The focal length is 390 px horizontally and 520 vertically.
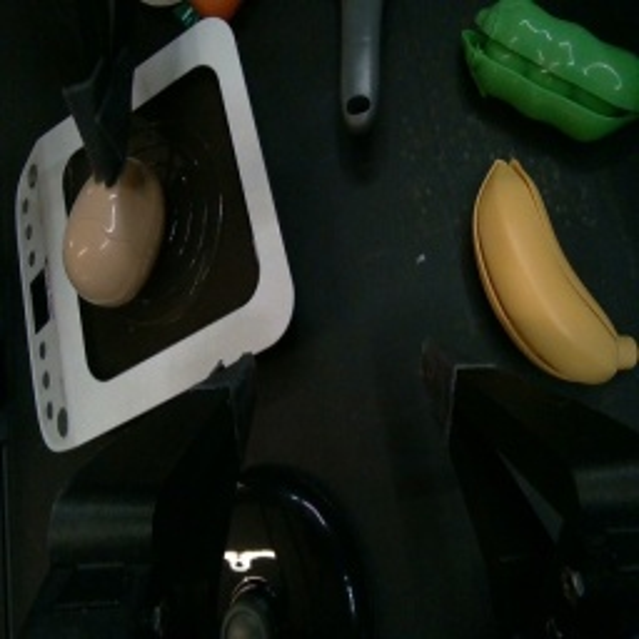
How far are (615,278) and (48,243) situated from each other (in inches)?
12.00

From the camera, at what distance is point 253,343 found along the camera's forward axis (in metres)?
0.196

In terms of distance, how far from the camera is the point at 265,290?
196mm

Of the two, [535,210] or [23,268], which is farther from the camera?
[23,268]

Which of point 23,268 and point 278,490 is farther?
point 23,268

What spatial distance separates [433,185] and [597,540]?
162mm

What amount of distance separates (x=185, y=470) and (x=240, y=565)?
136 mm

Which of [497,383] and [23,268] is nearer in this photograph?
[497,383]

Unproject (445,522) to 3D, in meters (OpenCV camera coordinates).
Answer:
(0.060, 0.072, 0.184)

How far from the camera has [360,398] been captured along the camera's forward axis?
0.668 ft

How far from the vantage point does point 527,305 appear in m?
0.162

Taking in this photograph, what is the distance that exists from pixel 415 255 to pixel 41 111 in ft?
0.950

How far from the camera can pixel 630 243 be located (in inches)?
7.00

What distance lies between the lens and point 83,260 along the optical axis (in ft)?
0.623

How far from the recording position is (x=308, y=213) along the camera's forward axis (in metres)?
0.226

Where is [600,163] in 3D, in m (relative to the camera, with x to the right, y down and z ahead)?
(0.135, -0.056, 0.186)

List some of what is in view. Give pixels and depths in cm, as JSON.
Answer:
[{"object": "egg", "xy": [113, 230], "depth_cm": 18.8}, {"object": "yellow banana", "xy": [535, 275], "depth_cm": 16.0}, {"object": "green pepper", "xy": [562, 63], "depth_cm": 17.2}, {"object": "black pot", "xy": [253, 555], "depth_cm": 19.9}]

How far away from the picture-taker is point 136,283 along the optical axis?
200mm
